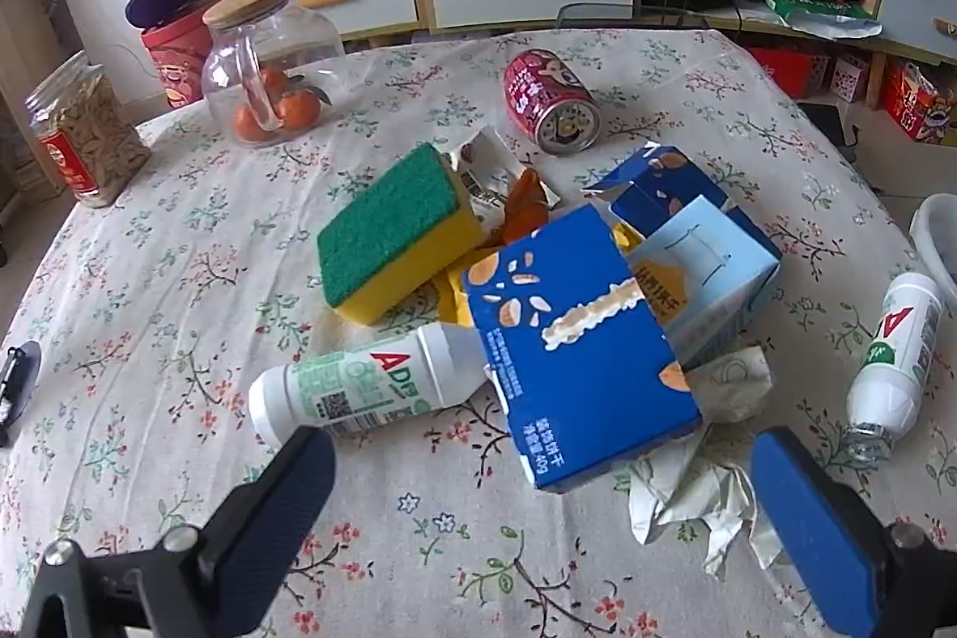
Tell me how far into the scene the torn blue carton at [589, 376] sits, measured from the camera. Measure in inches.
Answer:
6.1 inches
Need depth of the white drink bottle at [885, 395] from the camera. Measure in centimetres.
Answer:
17.5 centimetres
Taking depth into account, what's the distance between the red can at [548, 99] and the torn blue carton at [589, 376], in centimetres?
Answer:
21.7 centimetres
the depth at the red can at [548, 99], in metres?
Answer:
0.309 metres
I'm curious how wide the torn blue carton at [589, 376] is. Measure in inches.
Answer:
2.2 inches
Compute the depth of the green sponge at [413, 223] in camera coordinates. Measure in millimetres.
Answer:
225 millimetres
